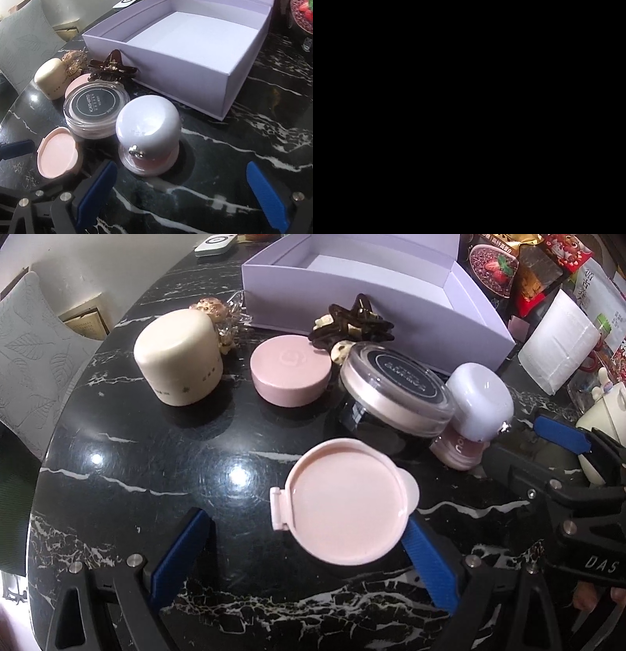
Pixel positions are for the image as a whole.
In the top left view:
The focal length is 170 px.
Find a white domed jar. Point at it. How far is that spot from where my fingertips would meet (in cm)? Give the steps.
Where the fingertips would meet: at (182, 159), depth ≈ 12.9 cm
White domed jar: at (148, 132), depth ≈ 11.1 cm
Ahead = object depth - fingertip depth = 11.1 - 12.9 = -1.8 cm
Right of the fingertips ≈ -2.3 cm
Down from the fingertips ≈ -2.4 cm
Straight-line distance = sqrt(ahead^2 + right^2 + down^2) = sqrt((-1.8)^2 + (-2.3)^2 + (-2.4)^2) = 3.8 cm
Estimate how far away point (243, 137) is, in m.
0.154
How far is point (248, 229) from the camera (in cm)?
10.5
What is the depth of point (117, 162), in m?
0.149
